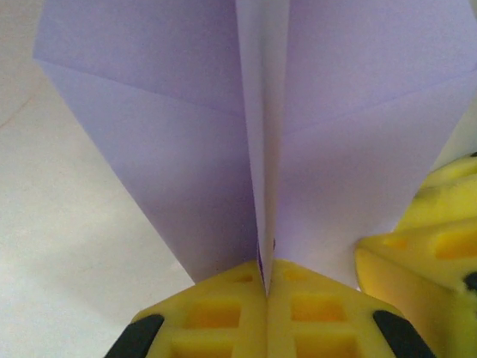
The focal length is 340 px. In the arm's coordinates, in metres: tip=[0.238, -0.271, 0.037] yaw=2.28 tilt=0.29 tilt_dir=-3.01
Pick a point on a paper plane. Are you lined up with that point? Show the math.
Paper plane: at (348, 75)
Where the gripper would land: (261, 249)
Error right in the picture ≈ 0.028 m
Error up in the picture ≈ 0.054 m
Picture right, in the arm's axes = (cos(yaw), sin(yaw)) = (cos(2.28), sin(2.28)) = (-0.651, 0.759)
Picture up, in the arm's axes = (-sin(yaw), cos(yaw)) = (-0.759, -0.651)
Move = error right * picture right + error up * picture up = 0.028 * (-0.651, 0.759) + 0.054 * (-0.759, -0.651) = (-0.059, -0.014) m
Goal = tip + move = (0.238, -0.271) + (-0.059, -0.014) = (0.179, -0.285) m
Distance to move = sqrt((-0.059)^2 + (-0.014)^2) = 0.061 m
Lined up (within 0.02 m)? 0.061 >= 0.02, so no
